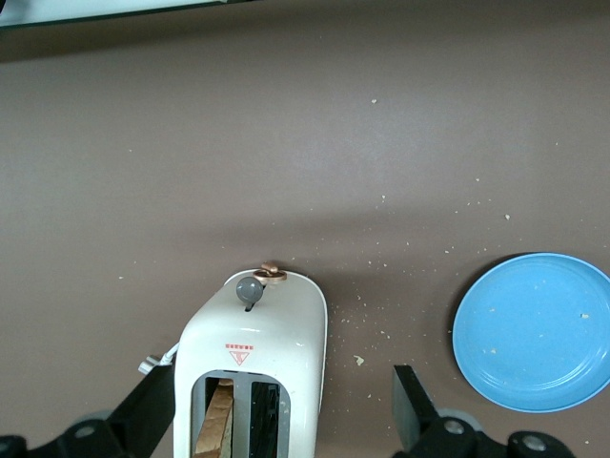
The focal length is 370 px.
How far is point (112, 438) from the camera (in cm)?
10.1
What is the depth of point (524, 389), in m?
0.457
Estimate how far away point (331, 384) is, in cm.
48.6
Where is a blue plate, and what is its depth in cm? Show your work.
Pixel: (532, 323)
Edges: (531, 254), (531, 411)
Size in pixels = 411 - 254 = 157 px
Real size ≈ 19.5 cm
Depth = focal length · real size / size in pixels = 370 · 19.5 / 157 = 46.0 cm
